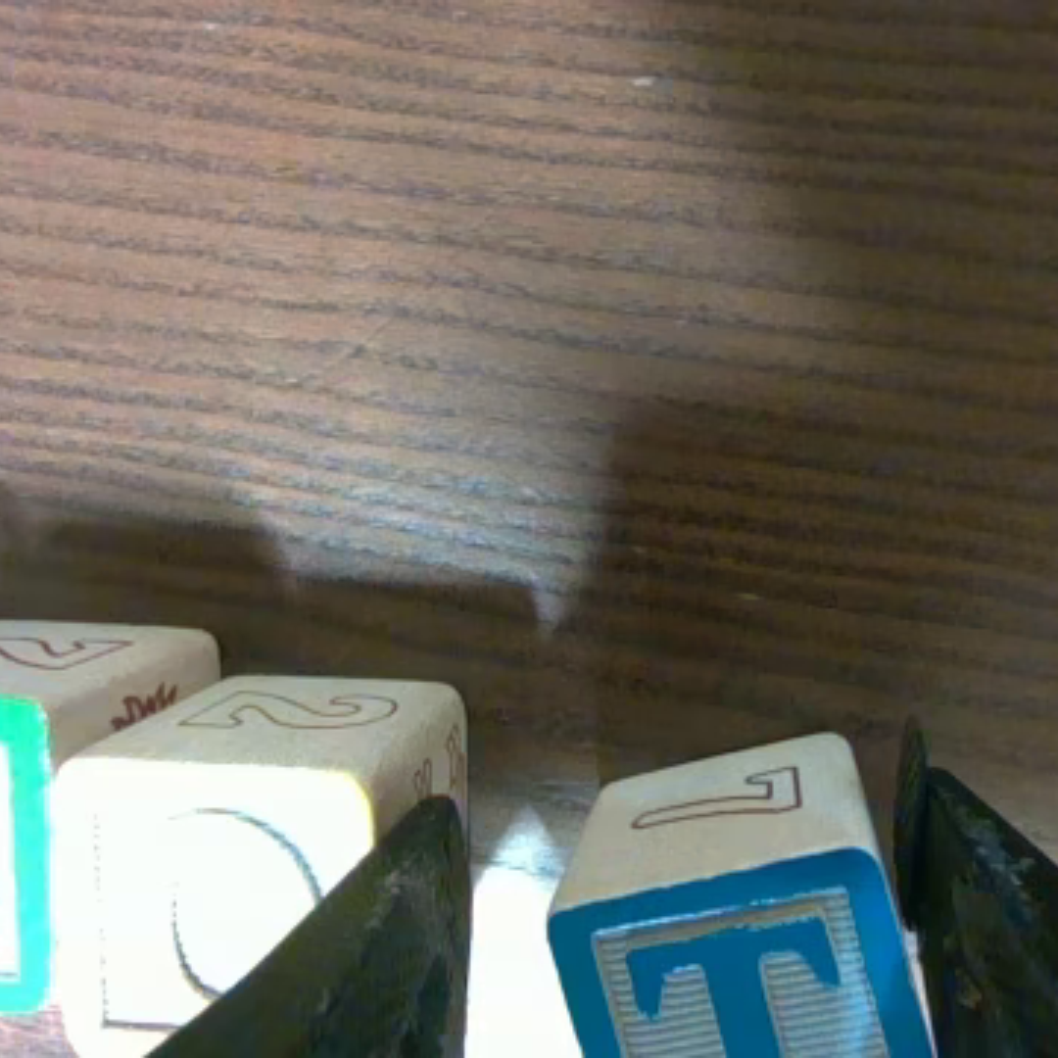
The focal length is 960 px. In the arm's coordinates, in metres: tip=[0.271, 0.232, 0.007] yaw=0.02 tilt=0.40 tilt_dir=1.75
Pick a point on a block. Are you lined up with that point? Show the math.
Block: at (727, 944)
Going straight down, the gripper lands at: (662, 874)
Error right in the picture ~ 0.006 m
Error up in the picture ~ 0.000 m
Picture right, in the arm's axes = (cos(yaw), sin(yaw)) = (cos(0.02), sin(0.02)) = (1.000, 0.020)
Picture up, in the arm's axes = (-sin(yaw), cos(yaw)) = (-0.020, 1.000)
Move = error right * picture right + error up * picture up = 0.006 * (1.000, 0.020) + 0.000 * (-0.020, 1.000) = (0.006, 0.000) m
Goal = tip + move = (0.271, 0.232) + (0.006, 0.000) = (0.277, 0.232) m
Distance to move = sqrt(0.006**2 + 0.000**2) = 0.006 m
Lined up (within 0.02 m)? 0.006 < 0.02, so yes
